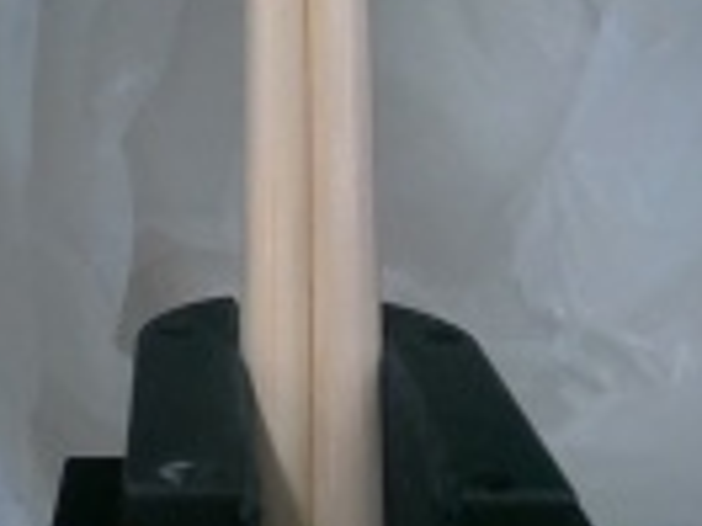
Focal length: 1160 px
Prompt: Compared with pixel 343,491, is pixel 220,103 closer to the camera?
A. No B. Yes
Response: A

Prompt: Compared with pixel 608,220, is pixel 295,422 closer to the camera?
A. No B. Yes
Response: B

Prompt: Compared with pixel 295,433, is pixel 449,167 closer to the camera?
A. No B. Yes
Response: A

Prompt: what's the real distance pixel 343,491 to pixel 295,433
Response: 0.6 cm.

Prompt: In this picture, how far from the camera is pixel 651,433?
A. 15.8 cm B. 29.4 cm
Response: B

